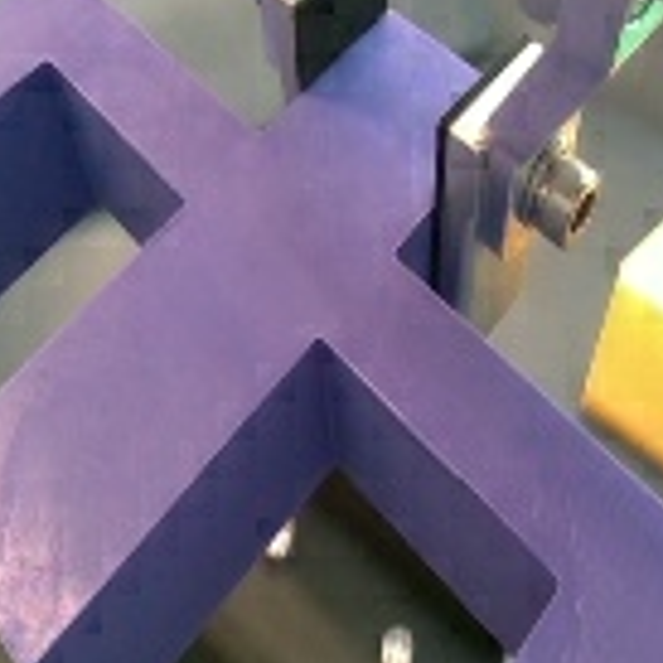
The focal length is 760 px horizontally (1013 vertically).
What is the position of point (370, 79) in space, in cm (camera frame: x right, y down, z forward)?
(0.7, -3.6, 14.5)

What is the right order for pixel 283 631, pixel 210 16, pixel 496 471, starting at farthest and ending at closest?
pixel 210 16, pixel 283 631, pixel 496 471

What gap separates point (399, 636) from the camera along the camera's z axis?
0.743 feet

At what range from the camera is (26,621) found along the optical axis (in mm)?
104

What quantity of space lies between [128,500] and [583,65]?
0.087 m

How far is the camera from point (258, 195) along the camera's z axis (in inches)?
5.29

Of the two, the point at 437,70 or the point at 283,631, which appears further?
the point at 283,631

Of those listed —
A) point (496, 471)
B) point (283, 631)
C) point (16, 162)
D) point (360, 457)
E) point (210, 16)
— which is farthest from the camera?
point (210, 16)

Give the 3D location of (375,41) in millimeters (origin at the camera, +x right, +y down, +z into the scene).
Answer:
(9, -42, 150)

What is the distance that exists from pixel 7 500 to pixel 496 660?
0.169 metres

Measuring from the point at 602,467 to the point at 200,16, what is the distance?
0.401 metres

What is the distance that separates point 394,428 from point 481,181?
1.30 inches

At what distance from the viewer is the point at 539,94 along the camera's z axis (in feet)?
0.397

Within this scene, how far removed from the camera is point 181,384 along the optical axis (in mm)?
119

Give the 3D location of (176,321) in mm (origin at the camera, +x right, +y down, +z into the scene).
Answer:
(-25, -1, 124)

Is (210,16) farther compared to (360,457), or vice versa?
(210,16)

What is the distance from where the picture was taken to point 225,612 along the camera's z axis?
0.777 ft

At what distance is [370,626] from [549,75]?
155mm

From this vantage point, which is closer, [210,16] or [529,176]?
[529,176]

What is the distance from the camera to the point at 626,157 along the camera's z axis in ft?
1.781

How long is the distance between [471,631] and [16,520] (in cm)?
16.7

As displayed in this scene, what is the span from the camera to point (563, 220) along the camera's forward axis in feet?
0.398

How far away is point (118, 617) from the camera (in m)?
0.111
